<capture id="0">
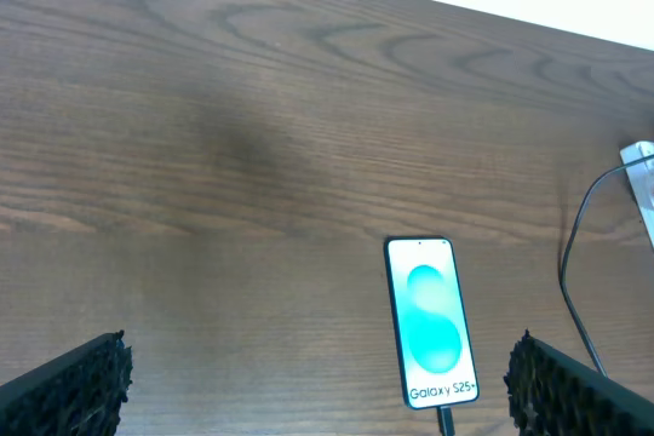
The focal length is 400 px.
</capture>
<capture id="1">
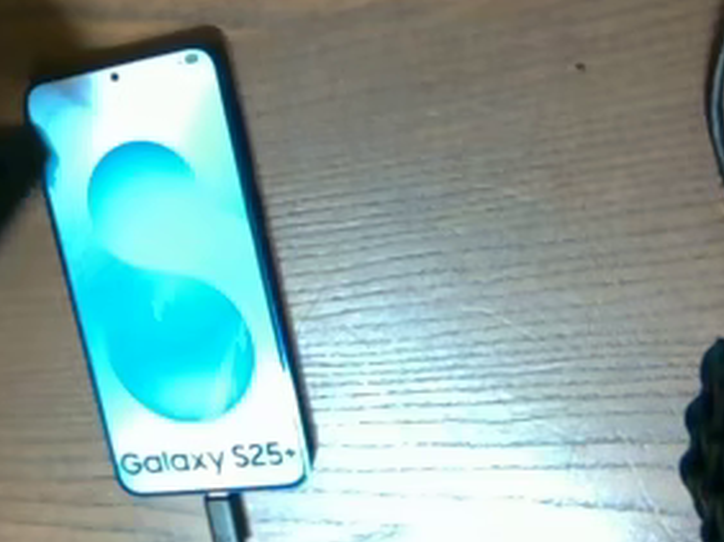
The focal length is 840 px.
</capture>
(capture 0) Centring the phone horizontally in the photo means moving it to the left.
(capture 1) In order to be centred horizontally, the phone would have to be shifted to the right.
